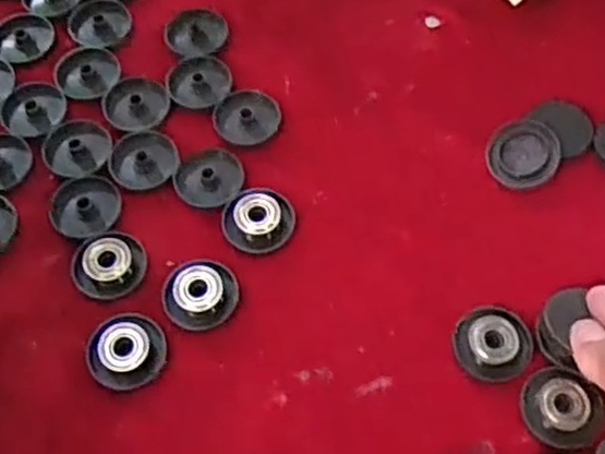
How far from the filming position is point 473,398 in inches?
13.25

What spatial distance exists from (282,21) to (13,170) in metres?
0.163

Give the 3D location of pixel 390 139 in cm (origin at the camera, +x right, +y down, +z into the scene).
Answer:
(4.4, -4.4, 40.0)

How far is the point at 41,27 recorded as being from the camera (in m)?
0.435

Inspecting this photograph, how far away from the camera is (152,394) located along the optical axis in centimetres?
34.2

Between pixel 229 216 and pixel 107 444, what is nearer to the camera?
pixel 107 444

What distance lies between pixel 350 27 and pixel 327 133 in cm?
7.3

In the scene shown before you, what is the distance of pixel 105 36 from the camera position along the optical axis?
1.415 feet

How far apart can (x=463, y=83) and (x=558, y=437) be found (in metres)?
0.185

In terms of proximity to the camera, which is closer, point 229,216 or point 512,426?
point 512,426

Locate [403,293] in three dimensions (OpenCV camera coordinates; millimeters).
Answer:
(46, 30, 360)

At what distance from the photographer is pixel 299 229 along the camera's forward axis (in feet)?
1.231

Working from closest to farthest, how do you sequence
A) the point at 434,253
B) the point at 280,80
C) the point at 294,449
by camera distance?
the point at 294,449 → the point at 434,253 → the point at 280,80

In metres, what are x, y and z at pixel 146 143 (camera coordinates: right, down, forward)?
(-0.077, -0.041, 0.395)

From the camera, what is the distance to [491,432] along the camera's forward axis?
32.9cm

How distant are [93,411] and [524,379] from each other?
7.21 inches

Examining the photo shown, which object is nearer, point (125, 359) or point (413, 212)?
point (125, 359)

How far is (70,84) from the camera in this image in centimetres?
41.6

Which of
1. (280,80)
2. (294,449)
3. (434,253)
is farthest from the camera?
(280,80)

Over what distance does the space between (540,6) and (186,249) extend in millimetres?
234

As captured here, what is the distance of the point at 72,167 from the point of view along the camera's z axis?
0.392 metres

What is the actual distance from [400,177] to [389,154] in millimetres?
14

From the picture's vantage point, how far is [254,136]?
1.305ft
